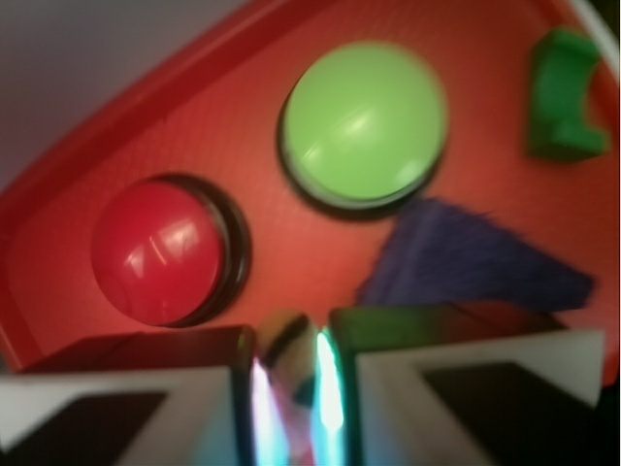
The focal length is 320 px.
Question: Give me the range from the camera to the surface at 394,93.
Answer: 13.1 centimeters.

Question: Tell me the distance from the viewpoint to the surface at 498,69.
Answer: 16.0 centimeters.

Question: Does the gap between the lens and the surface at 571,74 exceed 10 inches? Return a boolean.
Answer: False

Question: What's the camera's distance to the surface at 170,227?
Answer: 15.0 centimeters.

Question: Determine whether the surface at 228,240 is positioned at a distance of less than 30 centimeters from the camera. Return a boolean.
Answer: True

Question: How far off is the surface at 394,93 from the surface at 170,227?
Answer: 11.6 centimeters.

